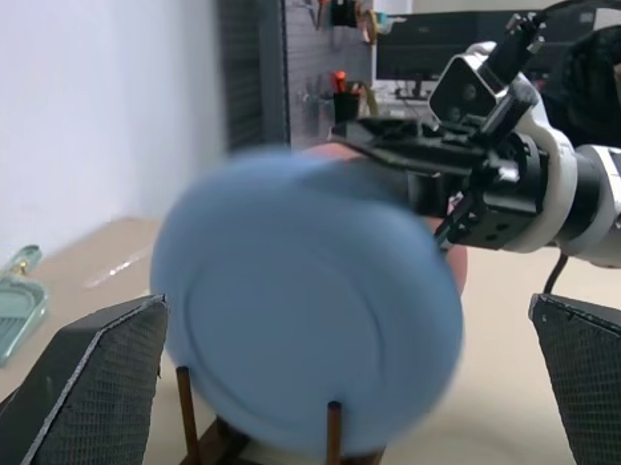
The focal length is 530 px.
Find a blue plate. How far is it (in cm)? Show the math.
Location: (311, 294)
Edges: (205, 180), (410, 427)
Span in pixels = √((410 − 205)² + (427 − 180)²) = 321 px
True span ≈ 17.4 cm
Depth = focal length × true span ÷ span in pixels = 530 × 17.4 ÷ 321 = 28.7 cm
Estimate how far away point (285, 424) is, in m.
0.306
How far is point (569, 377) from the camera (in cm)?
8.8
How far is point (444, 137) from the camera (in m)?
0.246
